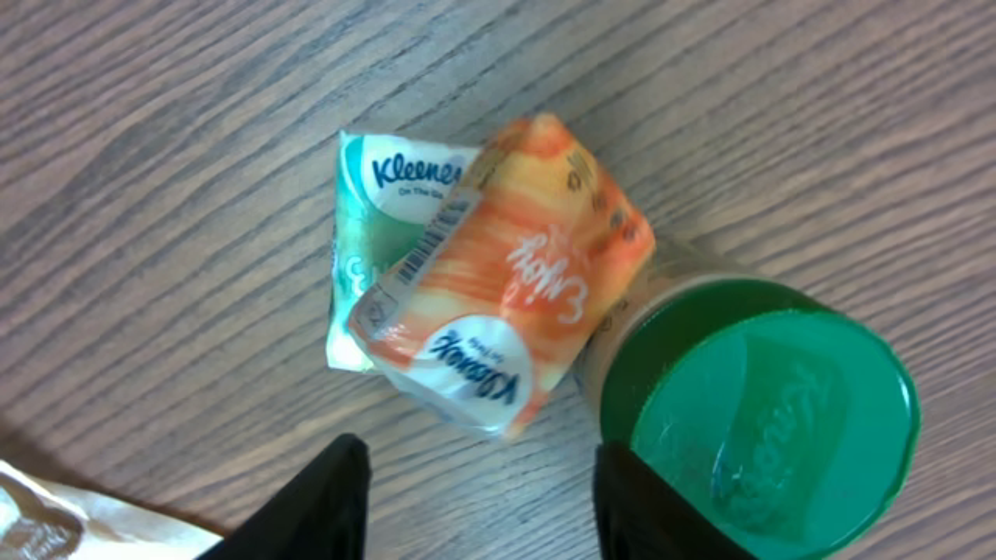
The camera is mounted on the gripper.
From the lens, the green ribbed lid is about 11.5 cm away.
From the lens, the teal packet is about 14.4 cm away.
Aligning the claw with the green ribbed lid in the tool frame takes 5.5 cm to the right and 1.0 cm up.
